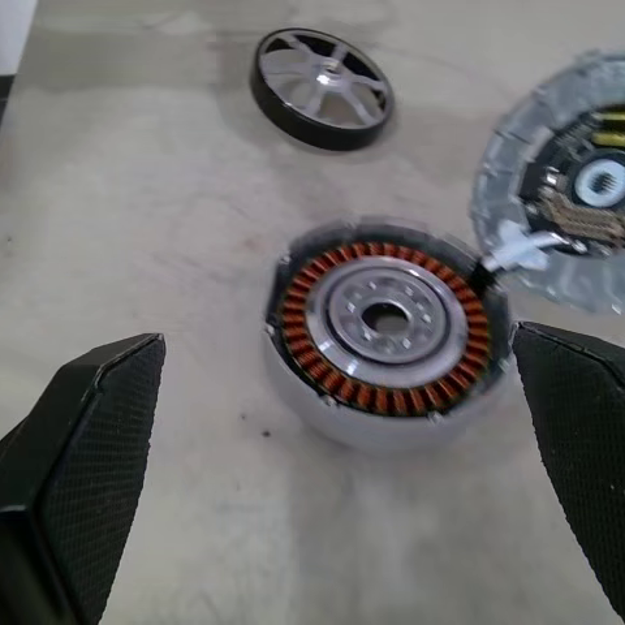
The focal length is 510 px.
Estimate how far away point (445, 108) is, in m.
0.315
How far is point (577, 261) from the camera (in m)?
0.178
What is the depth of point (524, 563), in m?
0.159
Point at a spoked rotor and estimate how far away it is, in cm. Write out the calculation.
Location: (319, 89)
Edges: (255, 51), (383, 127)
Size in the image = √((383 - 255)² + (127 - 51)²) = 149 px
Physical size ≈ 8.3 cm
Distance from the camera = focal length × physical size / size in the image = 510 × 8.3 / 149 = 28.4 cm
